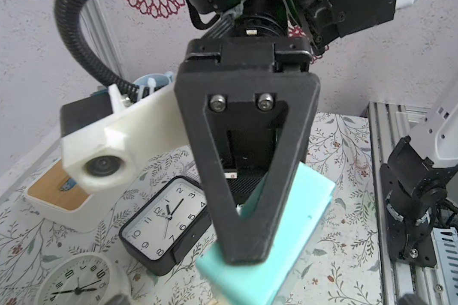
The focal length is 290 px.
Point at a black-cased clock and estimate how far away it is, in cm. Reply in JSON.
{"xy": [166, 225], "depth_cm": 48.5}
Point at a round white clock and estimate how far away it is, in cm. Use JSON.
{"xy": [77, 291], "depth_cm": 40.7}
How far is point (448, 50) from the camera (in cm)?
63.9
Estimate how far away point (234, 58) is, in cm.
14.1
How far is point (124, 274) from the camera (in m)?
0.447
